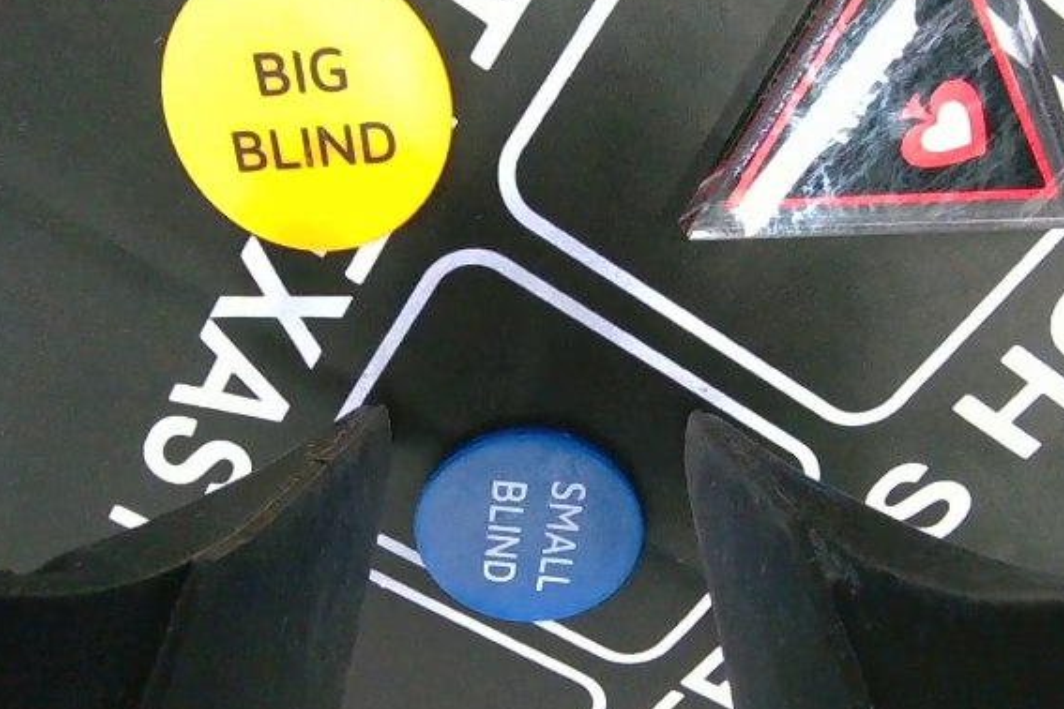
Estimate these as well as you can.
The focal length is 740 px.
- sensor-to-blue chip distance: 157 mm
- object width the blue chip: 48 mm
- est. distance the blue chip near (528, 524) to the yellow button near (306, 87): 96 mm
